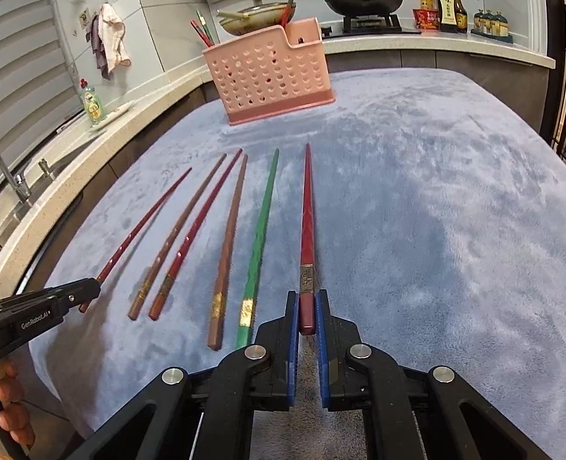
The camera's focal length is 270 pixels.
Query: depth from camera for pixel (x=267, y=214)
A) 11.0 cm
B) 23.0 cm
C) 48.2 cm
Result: B) 23.0 cm
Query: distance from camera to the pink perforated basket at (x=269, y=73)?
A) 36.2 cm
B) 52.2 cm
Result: A) 36.2 cm
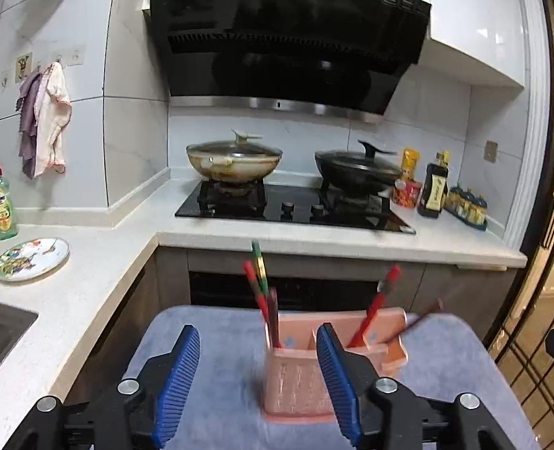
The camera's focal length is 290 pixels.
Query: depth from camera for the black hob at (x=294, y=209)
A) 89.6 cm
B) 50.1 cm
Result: A) 89.6 cm
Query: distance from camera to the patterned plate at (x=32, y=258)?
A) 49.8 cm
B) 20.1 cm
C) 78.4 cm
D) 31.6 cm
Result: A) 49.8 cm
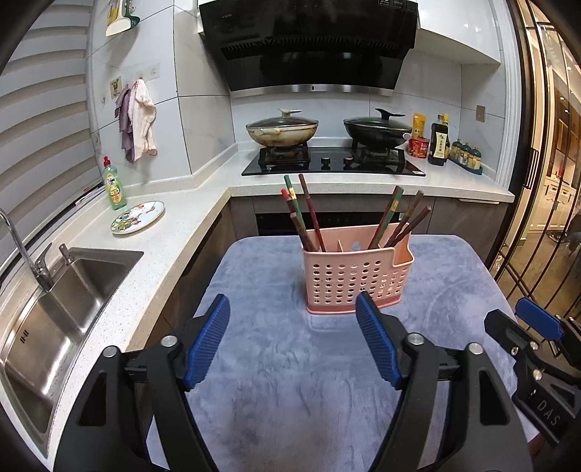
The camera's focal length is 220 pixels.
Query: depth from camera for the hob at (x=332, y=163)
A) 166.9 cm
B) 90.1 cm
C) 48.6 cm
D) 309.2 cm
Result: B) 90.1 cm
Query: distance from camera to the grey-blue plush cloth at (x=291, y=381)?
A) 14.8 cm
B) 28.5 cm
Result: B) 28.5 cm
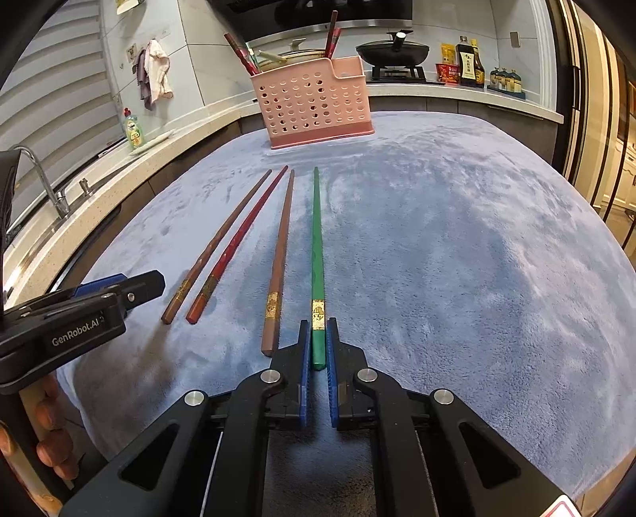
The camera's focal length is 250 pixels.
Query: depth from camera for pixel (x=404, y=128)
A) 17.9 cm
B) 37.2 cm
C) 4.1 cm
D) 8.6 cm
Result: B) 37.2 cm
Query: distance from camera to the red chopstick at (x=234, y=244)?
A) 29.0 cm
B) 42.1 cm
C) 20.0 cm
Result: C) 20.0 cm
